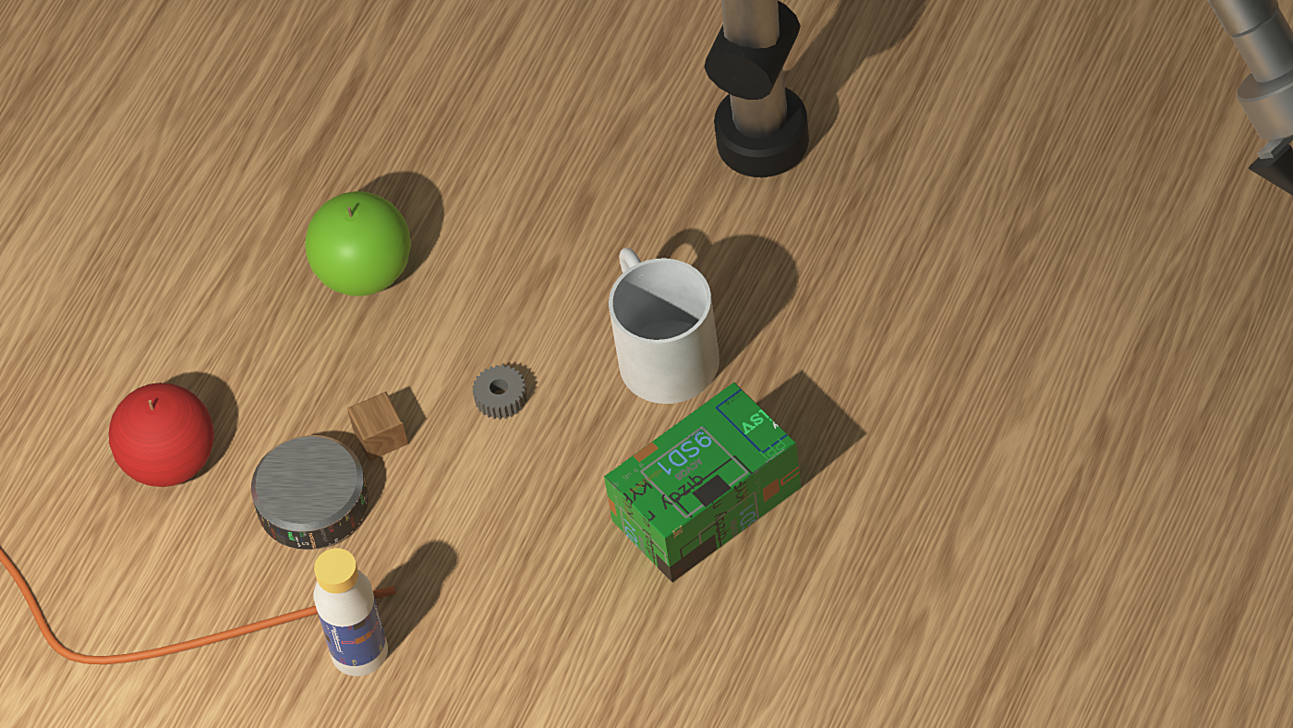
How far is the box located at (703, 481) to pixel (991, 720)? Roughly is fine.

around 1 foot

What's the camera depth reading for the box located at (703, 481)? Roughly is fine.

around 10 feet

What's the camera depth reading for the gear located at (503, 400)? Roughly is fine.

around 11 feet

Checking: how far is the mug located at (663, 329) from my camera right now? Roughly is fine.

around 11 feet

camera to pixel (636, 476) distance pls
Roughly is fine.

around 10 feet

